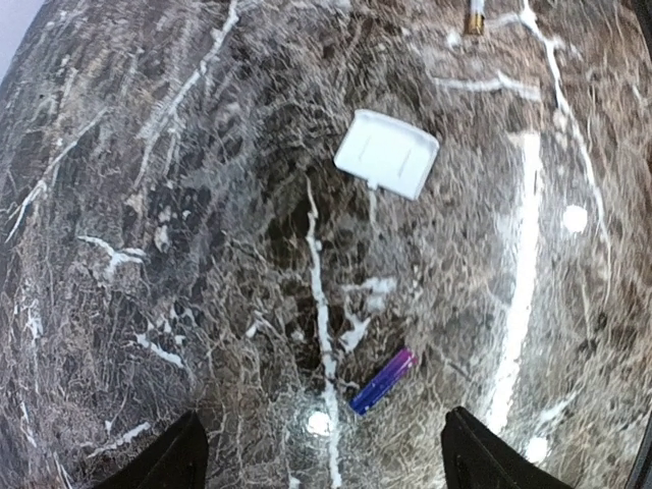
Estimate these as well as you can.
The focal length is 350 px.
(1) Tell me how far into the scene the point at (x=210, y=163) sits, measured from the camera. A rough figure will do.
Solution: ~21 centimeters
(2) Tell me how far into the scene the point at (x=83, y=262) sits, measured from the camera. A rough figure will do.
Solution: ~22 centimeters
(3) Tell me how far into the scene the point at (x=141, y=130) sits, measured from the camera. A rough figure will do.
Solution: ~22 centimeters
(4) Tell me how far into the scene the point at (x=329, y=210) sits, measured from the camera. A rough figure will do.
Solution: ~19 centimeters
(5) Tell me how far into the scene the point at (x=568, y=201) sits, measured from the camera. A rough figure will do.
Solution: ~16 centimeters
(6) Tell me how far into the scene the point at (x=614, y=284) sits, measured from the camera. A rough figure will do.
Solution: ~15 centimeters
